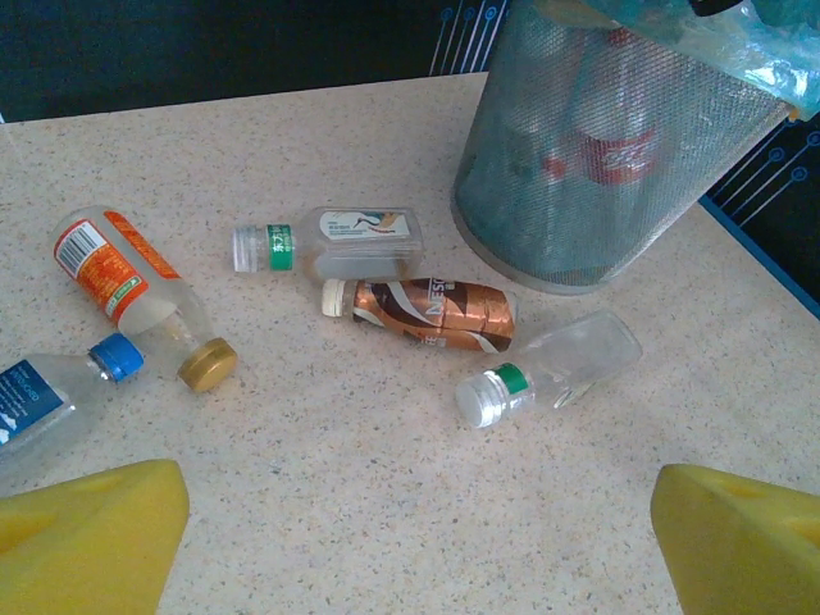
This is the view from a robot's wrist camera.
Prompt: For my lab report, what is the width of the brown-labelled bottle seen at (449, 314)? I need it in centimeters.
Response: 5.0 cm wide.

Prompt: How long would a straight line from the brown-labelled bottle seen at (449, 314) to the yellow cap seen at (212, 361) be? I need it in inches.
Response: Roughly 7.2 in in a straight line.

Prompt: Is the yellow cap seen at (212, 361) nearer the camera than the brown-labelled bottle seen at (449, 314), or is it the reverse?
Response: I'd say the yellow cap.

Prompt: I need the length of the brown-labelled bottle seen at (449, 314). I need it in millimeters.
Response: It measures roughly 161 mm.

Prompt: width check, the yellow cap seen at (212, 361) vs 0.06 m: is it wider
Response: No

